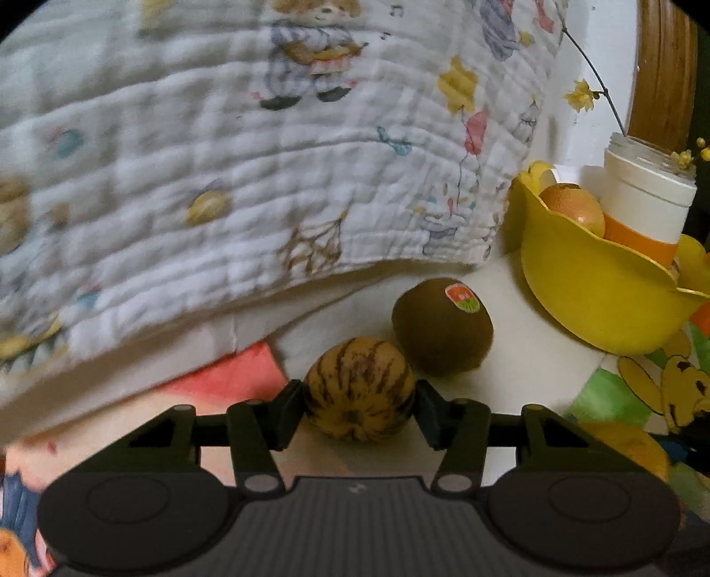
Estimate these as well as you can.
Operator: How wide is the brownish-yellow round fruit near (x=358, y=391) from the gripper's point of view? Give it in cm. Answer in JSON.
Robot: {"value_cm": 4.7}
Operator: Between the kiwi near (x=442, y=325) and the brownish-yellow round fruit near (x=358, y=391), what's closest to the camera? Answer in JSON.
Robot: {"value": "brownish-yellow round fruit"}
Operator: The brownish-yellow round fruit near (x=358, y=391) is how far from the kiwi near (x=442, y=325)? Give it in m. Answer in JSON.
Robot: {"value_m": 0.069}
